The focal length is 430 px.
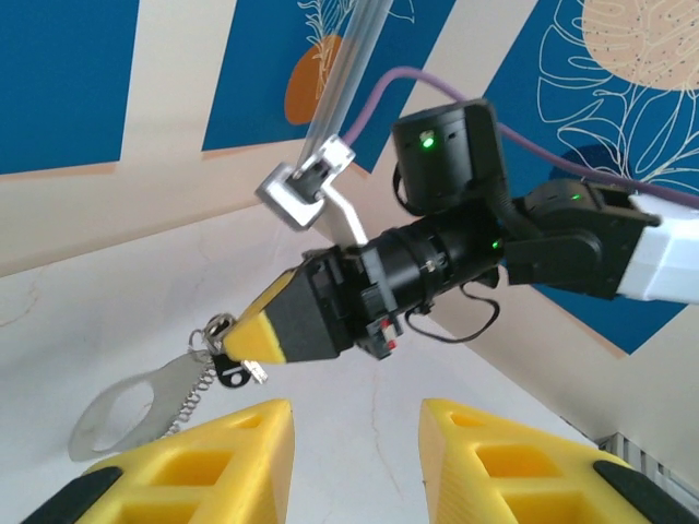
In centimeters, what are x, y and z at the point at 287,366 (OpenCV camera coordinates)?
(-7.9, 13.3, 54.5)

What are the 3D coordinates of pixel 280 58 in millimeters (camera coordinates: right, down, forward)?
(-104, -301, 634)

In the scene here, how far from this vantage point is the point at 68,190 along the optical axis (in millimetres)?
487

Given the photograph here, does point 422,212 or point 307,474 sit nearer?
point 422,212

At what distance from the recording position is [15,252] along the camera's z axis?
480mm

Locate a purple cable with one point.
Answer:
[406,74]

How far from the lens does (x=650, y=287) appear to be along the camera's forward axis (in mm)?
258

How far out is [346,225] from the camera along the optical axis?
27.0 centimetres

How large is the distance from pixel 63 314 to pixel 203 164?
28.2 centimetres

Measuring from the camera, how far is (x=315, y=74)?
0.725 meters

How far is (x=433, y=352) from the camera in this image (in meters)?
0.684

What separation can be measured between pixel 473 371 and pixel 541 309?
163mm

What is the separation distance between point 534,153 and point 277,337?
557 mm

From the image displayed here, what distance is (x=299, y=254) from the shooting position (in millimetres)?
744

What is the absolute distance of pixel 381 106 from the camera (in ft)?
2.511

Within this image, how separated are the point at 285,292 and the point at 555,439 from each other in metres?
0.201

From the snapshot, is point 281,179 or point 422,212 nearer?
point 281,179

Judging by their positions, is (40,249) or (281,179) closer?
(281,179)

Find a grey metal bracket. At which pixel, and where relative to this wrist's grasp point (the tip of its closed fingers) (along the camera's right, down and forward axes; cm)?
(300, 197), offset (-3.2, -7.5, 17.3)
